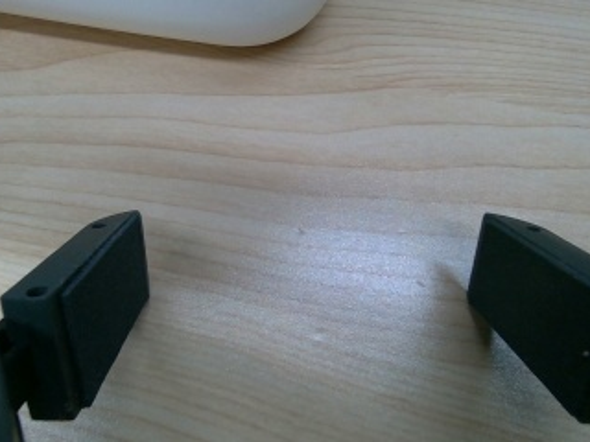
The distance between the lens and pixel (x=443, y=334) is 10 centimeters.
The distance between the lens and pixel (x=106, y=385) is 9 centimeters.
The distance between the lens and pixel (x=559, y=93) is 14 centimeters.
